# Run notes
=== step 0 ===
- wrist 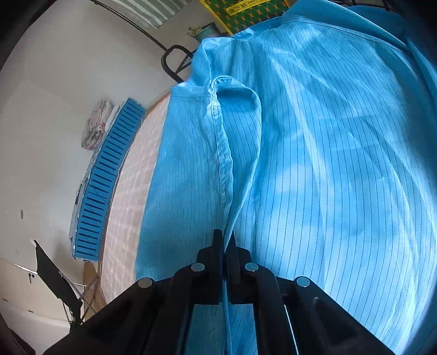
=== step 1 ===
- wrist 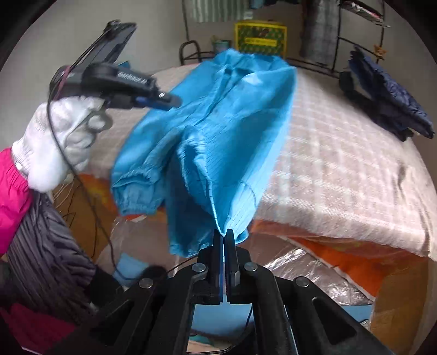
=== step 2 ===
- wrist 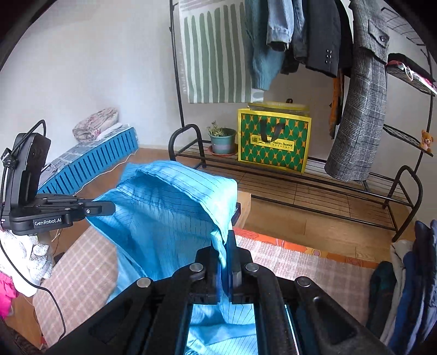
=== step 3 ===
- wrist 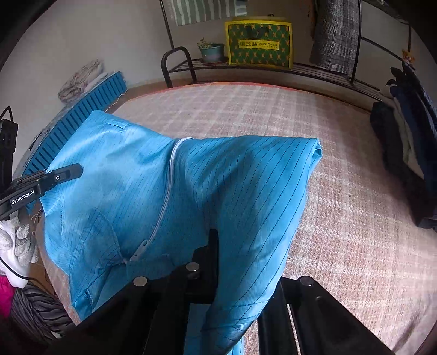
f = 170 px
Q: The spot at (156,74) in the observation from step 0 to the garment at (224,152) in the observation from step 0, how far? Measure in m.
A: 1.683 metres
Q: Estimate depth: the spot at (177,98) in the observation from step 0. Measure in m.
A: 0.250 metres
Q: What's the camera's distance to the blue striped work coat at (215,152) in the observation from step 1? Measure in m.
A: 0.204 metres
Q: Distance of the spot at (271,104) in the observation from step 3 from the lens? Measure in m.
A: 0.296 metres
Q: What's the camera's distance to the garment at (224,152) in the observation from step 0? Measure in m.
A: 0.156 metres
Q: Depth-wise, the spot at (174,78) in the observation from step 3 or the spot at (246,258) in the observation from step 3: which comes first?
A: The spot at (246,258) in the observation from step 3
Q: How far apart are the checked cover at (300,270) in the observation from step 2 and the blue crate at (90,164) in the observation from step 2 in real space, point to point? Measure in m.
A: 1.871 metres
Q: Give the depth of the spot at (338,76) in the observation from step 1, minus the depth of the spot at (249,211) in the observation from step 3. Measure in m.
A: 0.638 metres
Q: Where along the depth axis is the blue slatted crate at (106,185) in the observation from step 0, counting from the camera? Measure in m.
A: 1.389 metres
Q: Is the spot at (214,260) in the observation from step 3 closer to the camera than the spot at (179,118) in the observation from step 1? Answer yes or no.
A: Yes
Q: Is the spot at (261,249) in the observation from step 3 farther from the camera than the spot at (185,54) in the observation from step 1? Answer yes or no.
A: No
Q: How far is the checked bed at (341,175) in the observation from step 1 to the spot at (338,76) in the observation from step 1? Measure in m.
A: 1.125 metres
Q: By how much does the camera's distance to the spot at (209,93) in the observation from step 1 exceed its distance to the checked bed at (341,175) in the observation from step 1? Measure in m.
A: 0.121 metres
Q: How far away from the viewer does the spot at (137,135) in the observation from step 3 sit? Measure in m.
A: 0.189 metres
